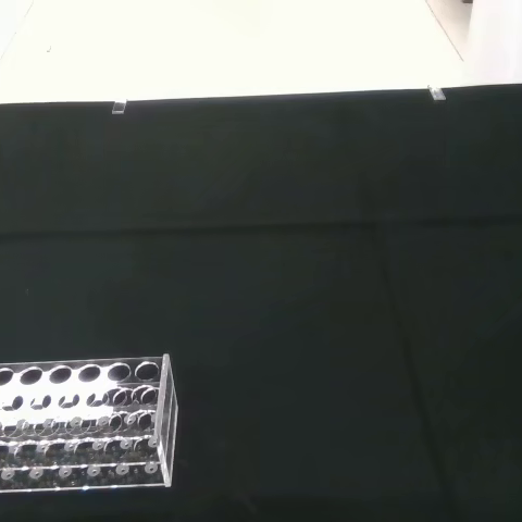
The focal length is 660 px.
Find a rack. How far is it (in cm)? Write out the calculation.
Pixel: (52, 424)
Edges: (41, 362), (46, 489)
Size in the image = √((46 − 41)² + (489 − 362)²) = 127 px
True size ≈ 10.5 cm
Distance from the camera = focal length × true size ÷ size in the image = 660 × 10.5 ÷ 127 = 54.6 cm
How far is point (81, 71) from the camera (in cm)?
243.2
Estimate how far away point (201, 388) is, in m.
0.626
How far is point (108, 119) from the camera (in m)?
1.010
